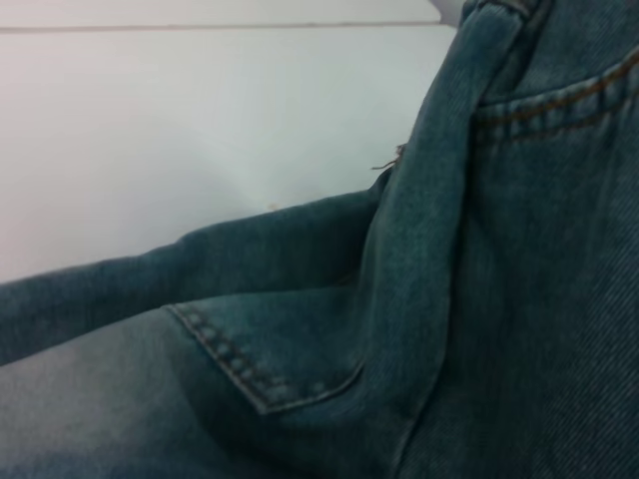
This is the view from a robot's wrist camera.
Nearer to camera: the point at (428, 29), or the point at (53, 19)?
point at (53, 19)
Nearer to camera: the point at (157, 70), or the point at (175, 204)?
point at (175, 204)
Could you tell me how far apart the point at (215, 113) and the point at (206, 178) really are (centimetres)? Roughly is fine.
6
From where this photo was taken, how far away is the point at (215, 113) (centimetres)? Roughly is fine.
34
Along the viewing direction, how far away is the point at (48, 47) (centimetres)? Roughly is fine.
32
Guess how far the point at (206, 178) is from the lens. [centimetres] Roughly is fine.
30
